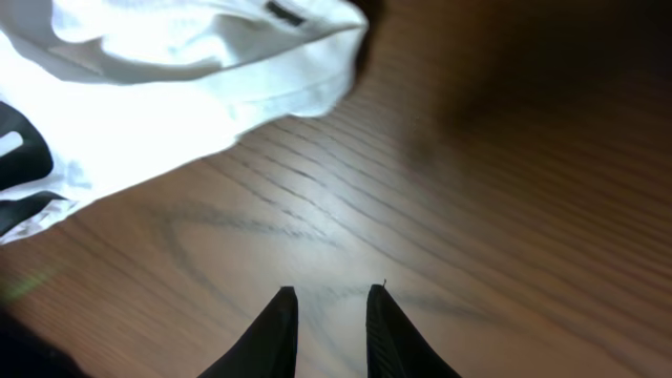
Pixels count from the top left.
Operator: How far ahead of your fingertips is the white cloth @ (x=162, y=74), counting only the way the gripper faces?
Robot: Something like 0.079 metres.
Operator: What lateral and vertical jog brings the TCP onto the line toward the white cloth?
Robot: You'd go 0.073 metres left and 0.055 metres up.
